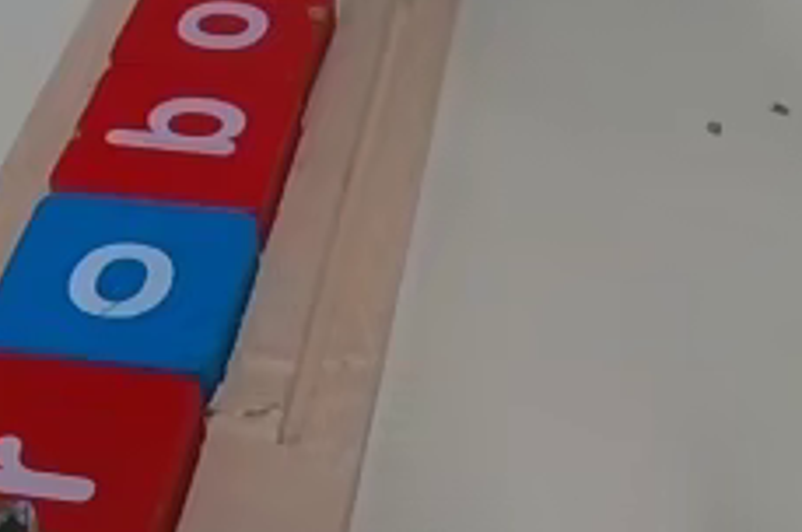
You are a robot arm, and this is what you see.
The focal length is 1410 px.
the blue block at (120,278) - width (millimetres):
35
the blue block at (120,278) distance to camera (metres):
0.205
